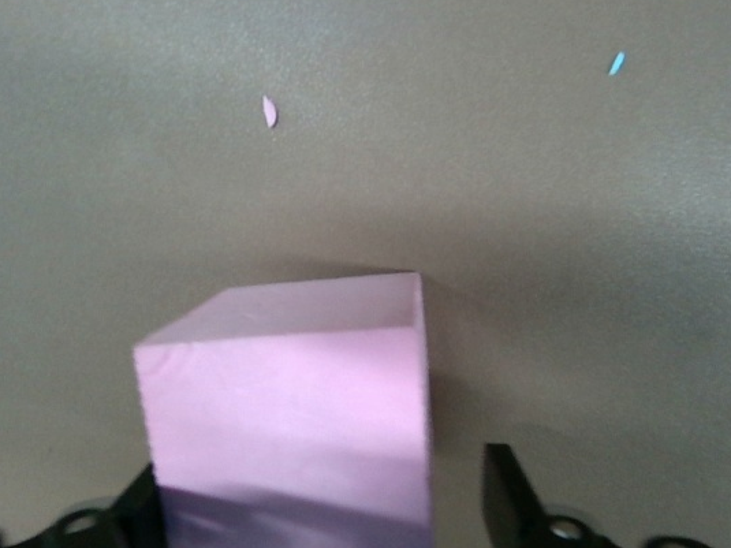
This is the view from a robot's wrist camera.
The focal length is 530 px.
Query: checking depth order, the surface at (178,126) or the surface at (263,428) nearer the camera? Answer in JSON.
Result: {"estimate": "surface at (263,428)"}
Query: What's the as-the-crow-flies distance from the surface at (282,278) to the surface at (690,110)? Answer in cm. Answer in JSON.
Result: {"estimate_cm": 13.0}
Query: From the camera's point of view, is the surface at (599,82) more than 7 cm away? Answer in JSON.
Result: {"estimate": true}
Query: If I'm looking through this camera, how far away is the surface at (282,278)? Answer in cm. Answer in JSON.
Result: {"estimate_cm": 16.9}
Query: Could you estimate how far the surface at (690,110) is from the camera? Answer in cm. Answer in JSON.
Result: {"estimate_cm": 14.8}
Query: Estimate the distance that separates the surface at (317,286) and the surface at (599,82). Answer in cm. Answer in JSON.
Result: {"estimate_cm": 10.0}
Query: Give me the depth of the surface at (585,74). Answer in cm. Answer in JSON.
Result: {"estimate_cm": 14.9}
